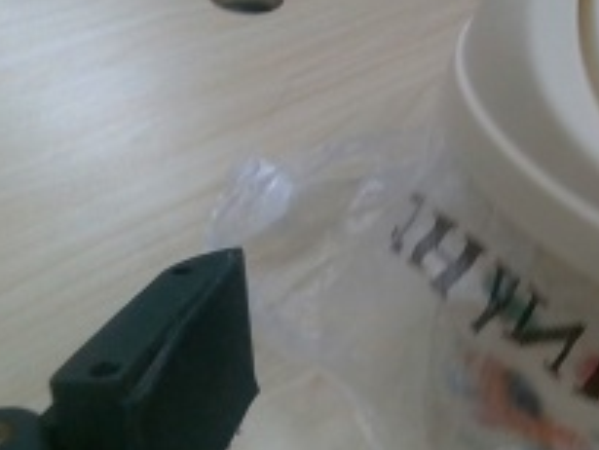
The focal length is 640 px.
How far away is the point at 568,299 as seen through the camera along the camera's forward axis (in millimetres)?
135

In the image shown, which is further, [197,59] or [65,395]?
[197,59]

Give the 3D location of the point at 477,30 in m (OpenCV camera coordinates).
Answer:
(0.044, -0.048, 0.153)

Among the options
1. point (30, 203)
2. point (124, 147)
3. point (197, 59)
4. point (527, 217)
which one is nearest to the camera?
point (527, 217)

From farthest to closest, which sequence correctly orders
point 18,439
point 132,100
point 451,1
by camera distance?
point 451,1 > point 132,100 > point 18,439

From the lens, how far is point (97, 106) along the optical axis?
1.163 ft

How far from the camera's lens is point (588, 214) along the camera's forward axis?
4.81 inches

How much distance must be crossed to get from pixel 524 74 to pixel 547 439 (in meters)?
0.109

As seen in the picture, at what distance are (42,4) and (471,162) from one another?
0.351 metres

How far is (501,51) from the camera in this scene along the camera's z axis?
139 millimetres

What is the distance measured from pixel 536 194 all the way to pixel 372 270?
64 mm

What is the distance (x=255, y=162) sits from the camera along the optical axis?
0.284m

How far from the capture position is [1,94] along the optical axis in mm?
356

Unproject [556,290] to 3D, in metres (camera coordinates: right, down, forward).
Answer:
(0.058, 0.015, 0.136)

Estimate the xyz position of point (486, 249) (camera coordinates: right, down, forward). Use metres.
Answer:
(0.045, 0.006, 0.147)

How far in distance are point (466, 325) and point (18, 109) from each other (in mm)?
279

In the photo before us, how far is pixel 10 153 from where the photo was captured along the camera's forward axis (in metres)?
0.327

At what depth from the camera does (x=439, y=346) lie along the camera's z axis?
0.157 meters

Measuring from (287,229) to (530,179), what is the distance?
0.156m

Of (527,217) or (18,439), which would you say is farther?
(527,217)

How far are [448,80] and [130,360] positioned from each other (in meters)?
0.122

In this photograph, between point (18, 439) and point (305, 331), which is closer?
point (18, 439)

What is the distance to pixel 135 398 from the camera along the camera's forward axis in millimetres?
69
